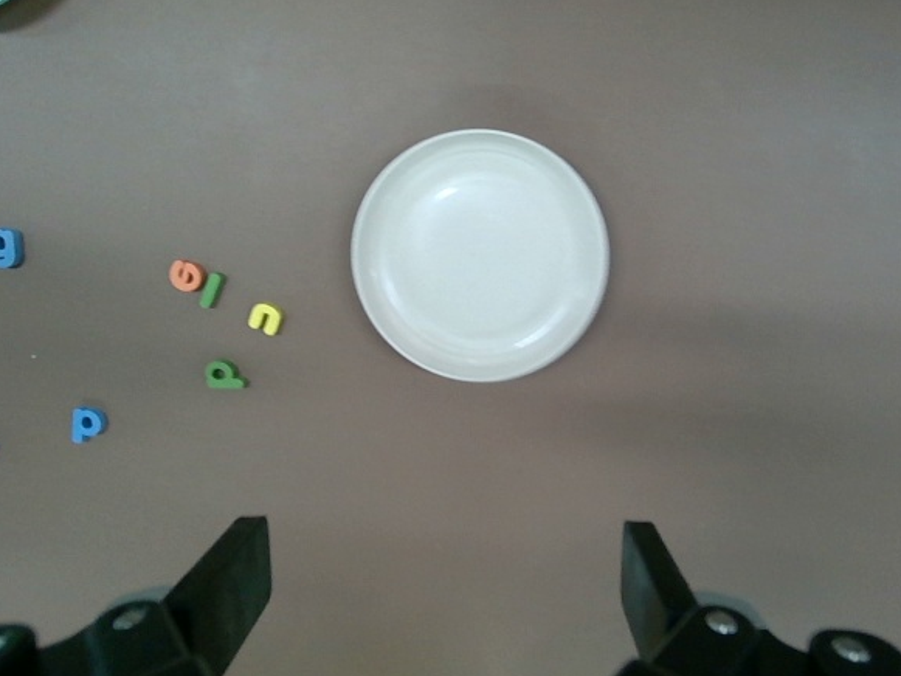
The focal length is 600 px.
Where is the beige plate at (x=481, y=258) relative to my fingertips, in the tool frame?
0.6 cm to the right / 6.8 cm up / 33.5 cm forward

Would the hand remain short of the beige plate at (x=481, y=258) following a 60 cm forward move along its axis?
No

